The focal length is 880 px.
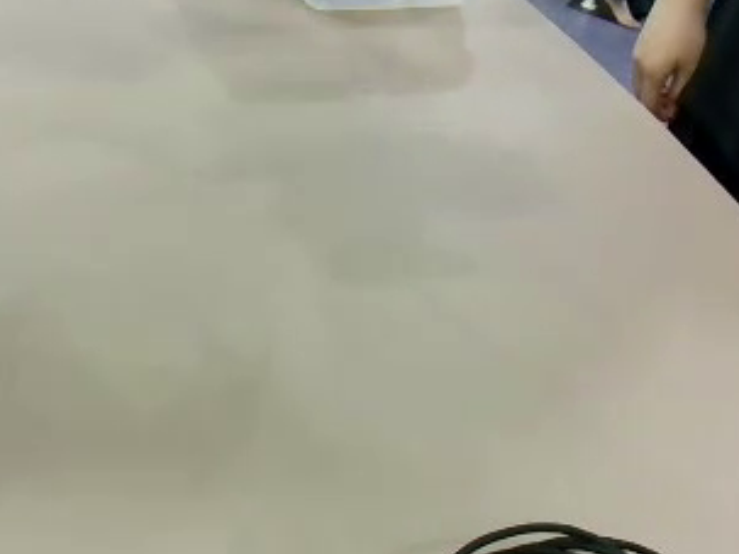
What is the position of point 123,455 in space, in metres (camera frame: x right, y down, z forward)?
(-0.118, 0.084, 0.405)

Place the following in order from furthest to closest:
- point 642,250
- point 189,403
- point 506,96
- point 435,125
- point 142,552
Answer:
point 506,96 → point 435,125 → point 642,250 → point 189,403 → point 142,552

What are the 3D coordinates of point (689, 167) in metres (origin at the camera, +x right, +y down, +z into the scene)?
(0.262, -0.096, 0.691)

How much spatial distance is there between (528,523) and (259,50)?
0.480m

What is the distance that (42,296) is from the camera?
0.480 metres

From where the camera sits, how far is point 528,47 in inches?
31.84

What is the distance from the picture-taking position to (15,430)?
0.406 metres

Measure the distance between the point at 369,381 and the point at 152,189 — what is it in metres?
0.211

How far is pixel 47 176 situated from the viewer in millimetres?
566

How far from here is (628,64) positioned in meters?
3.097

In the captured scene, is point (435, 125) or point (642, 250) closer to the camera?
point (642, 250)

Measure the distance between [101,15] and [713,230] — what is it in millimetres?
553

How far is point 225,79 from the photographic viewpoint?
0.689 meters

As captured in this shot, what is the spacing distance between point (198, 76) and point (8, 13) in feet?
0.750

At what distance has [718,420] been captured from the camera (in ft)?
1.570

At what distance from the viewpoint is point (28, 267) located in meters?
0.496

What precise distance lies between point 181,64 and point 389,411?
1.274 ft

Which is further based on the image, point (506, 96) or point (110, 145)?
point (506, 96)

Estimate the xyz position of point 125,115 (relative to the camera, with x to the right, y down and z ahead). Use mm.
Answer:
(-177, -123, 632)

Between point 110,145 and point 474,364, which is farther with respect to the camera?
point 110,145

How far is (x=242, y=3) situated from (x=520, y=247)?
1.305ft

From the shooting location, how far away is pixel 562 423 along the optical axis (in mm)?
459

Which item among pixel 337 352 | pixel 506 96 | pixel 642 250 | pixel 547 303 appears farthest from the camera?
pixel 506 96
